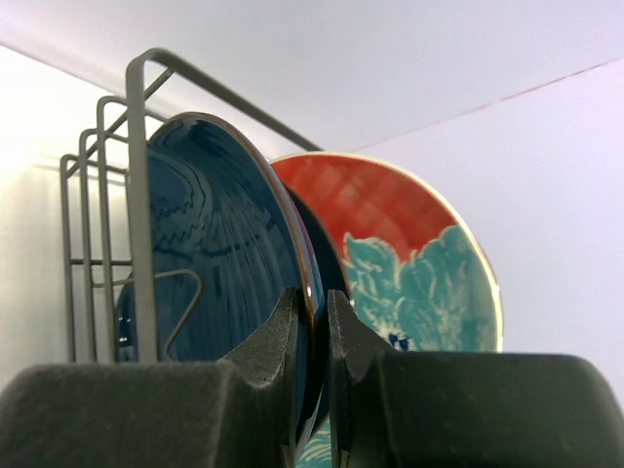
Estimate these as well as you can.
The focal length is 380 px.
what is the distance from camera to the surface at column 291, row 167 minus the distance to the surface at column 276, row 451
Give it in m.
about 0.190 metres
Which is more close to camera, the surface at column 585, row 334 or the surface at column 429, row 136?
the surface at column 585, row 334
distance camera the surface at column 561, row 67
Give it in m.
about 0.401 metres
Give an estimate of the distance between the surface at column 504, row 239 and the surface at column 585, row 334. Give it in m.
about 0.124 metres
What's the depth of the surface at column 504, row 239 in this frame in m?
about 0.426 metres
